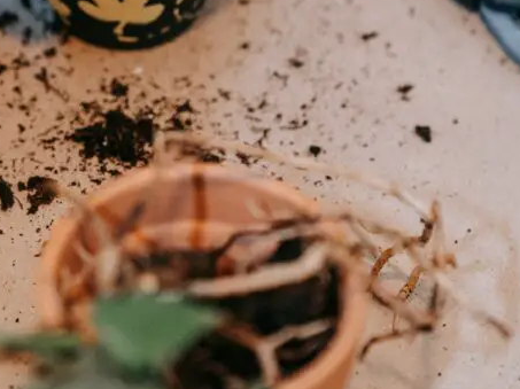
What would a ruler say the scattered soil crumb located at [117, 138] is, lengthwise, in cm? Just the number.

3.3

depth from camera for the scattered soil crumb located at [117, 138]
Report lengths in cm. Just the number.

65.7

